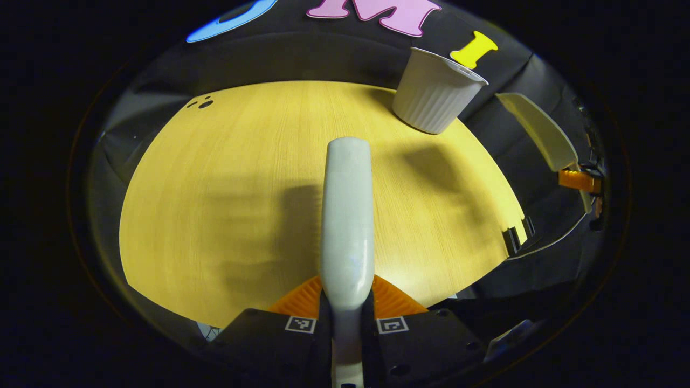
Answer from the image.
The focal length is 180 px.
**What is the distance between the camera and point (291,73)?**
14.3in

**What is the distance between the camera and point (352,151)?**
5.3in

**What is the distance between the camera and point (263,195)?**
8.1in

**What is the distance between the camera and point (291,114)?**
11.8in

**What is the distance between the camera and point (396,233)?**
8.6in

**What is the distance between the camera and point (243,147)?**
9.3in

